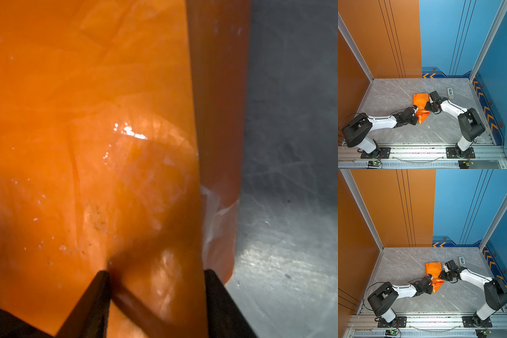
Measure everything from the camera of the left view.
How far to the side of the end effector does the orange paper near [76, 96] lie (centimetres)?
2.6 centimetres to the left.
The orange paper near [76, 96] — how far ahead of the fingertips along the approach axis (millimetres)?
17 millimetres.
